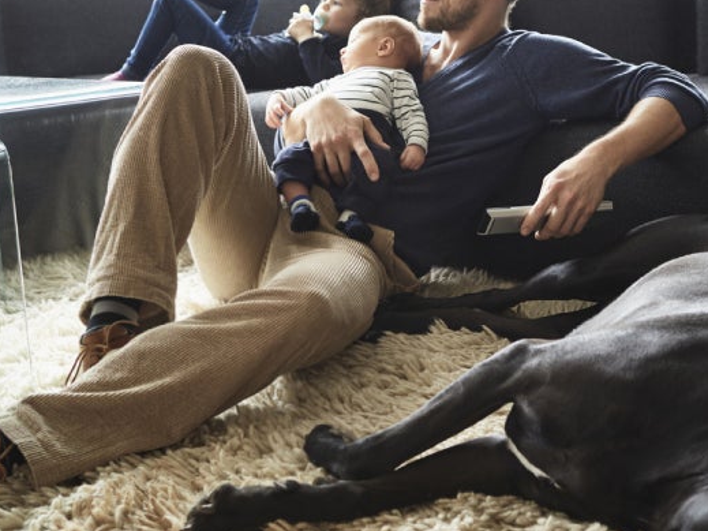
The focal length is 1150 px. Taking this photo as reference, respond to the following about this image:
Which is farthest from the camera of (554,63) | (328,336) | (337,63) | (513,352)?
(337,63)

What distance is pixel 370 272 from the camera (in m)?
1.97

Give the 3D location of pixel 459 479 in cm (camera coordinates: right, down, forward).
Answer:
(14, 28, 153)

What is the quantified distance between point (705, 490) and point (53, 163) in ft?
5.73

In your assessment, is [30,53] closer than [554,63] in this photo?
No

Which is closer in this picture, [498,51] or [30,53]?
[498,51]

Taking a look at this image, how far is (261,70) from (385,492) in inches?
67.1

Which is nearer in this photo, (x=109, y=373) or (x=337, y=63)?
(x=109, y=373)

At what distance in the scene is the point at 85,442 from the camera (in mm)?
1633

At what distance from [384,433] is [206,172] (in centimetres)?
68

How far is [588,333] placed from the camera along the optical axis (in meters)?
1.49

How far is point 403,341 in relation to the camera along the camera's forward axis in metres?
2.06

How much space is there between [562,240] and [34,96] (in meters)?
1.08

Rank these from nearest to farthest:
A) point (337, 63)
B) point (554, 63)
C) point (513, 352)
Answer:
point (513, 352) < point (554, 63) < point (337, 63)

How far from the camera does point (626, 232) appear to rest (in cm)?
222

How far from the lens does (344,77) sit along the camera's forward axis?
7.37ft

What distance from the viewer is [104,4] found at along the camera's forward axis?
3388 millimetres

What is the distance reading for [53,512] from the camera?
1.53 m

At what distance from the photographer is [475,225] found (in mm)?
2231

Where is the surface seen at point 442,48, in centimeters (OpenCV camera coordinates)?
(18, -45, 238)

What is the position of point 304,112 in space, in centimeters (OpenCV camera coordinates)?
(-9, -28, 212)

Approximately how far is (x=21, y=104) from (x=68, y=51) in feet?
4.01

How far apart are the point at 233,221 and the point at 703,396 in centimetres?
100
